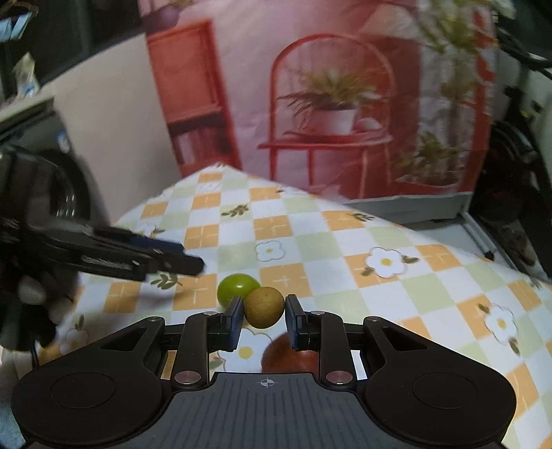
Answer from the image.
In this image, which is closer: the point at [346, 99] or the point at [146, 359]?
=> Pretty sure it's the point at [146, 359].
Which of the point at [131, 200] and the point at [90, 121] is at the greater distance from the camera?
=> The point at [131, 200] lies farther out.
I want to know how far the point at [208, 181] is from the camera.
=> About 53.7 centimeters from the camera.
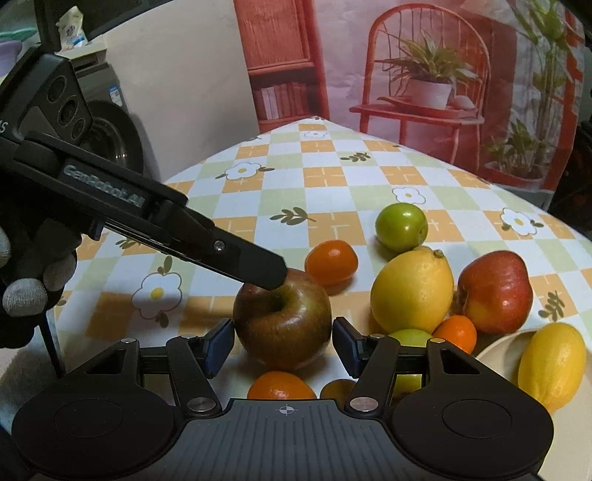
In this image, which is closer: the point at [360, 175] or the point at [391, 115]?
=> Pretty sure it's the point at [360, 175].
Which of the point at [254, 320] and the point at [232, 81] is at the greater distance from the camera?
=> The point at [232, 81] lies farther out.
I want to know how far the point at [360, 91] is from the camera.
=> About 65.5 centimeters from the camera.
